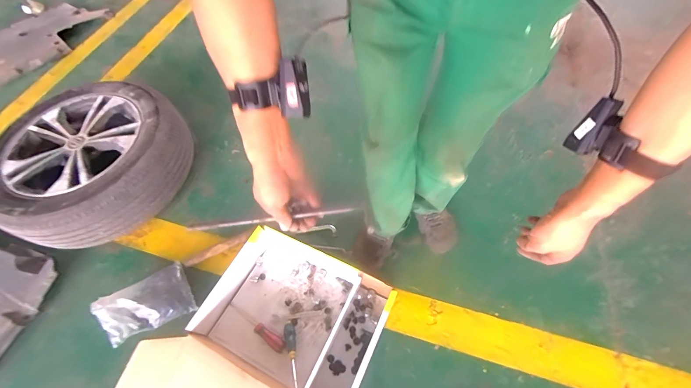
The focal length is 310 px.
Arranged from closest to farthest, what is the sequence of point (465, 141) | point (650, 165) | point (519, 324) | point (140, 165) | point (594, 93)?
point (650, 165), point (465, 141), point (519, 324), point (140, 165), point (594, 93)

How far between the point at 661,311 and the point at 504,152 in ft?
2.062

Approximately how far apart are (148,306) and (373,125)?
31.93 inches

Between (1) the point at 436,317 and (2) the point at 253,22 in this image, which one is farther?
(1) the point at 436,317

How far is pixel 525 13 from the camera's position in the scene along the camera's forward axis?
449 mm

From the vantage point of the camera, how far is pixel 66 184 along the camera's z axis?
0.943m

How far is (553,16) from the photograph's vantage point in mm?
465

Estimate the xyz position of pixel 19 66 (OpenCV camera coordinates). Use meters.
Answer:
(-1.676, -0.657, 1.594)

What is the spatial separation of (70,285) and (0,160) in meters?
0.479

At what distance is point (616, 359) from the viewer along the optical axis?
79.9 cm

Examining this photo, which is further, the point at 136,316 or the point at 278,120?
the point at 136,316

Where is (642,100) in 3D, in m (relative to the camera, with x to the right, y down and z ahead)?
(0.294, -0.093, 0.306)

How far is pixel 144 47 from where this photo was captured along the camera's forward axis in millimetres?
1640

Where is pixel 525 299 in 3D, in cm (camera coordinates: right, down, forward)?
(50.4, 29.5, 86.8)

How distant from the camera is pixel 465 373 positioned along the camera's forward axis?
796mm

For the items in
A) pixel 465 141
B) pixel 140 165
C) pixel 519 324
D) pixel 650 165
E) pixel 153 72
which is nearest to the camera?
pixel 650 165

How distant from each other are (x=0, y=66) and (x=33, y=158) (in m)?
1.087

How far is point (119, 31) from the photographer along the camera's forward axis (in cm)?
178.2

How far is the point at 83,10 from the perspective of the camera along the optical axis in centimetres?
183.9

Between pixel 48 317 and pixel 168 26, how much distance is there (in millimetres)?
1521

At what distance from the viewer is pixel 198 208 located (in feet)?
3.564

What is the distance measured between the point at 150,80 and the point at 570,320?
6.173 feet

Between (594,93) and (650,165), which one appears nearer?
(650,165)
